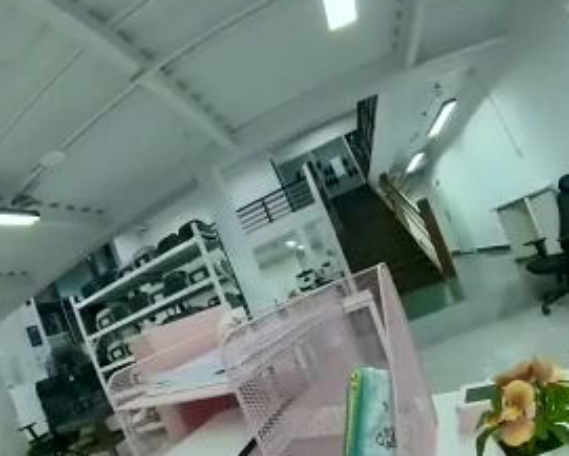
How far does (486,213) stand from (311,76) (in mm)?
3467

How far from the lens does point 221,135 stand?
3.17 m

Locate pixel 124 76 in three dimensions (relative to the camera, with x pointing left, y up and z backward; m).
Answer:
(1.123, 1.154, -2.150)

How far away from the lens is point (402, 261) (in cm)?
484.8

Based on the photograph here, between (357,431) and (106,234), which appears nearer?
(357,431)

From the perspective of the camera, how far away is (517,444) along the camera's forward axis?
215 millimetres

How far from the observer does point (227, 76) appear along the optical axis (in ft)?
8.86

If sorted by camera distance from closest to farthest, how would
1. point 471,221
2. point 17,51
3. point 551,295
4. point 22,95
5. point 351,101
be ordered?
point 17,51 < point 22,95 < point 551,295 < point 351,101 < point 471,221

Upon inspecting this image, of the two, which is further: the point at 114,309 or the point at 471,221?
the point at 471,221

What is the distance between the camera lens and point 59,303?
15.117ft

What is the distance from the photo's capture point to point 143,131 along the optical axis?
2825 millimetres

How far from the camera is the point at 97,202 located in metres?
3.52

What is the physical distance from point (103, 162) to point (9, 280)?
2881 mm

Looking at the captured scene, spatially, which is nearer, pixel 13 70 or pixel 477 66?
pixel 13 70

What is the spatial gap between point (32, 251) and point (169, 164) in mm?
2301

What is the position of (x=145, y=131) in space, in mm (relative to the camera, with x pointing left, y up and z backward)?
(1258, 940, -2838)

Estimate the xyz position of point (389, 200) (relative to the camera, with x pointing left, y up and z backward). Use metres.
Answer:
(-1.656, 0.464, -5.055)

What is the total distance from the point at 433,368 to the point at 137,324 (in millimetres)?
3224

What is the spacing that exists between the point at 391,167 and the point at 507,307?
10.267ft

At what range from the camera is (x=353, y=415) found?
302mm

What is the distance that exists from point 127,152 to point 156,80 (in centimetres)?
111.8

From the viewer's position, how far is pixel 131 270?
3354 mm

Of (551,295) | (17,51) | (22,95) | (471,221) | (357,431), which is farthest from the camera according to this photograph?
(471,221)
